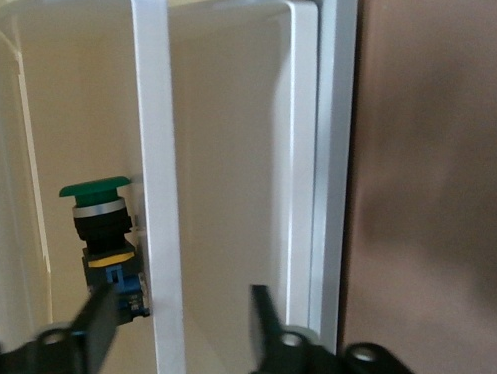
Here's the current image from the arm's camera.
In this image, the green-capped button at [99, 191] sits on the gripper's left.
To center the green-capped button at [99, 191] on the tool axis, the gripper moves 47 millimetres left and 47 millimetres up.
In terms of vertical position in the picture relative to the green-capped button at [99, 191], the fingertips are further down.
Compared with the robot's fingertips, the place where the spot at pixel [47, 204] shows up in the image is higher.
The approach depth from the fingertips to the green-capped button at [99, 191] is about 46 millimetres.
